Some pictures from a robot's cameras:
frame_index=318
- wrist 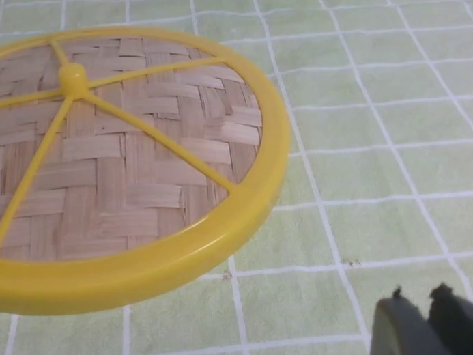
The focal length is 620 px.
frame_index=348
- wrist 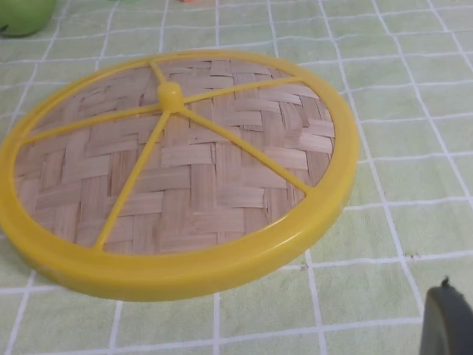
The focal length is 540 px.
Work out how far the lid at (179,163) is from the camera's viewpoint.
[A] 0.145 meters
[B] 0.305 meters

[B] 0.305 meters

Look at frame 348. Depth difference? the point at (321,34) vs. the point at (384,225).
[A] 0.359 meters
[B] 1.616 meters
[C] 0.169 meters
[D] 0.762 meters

[C] 0.169 meters

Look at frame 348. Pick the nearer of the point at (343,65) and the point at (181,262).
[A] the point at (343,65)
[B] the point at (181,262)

[B] the point at (181,262)

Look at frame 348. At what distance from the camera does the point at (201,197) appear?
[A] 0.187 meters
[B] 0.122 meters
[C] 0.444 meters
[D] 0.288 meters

[D] 0.288 meters

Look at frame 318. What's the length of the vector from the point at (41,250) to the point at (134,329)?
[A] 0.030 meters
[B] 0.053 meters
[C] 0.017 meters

[B] 0.053 meters

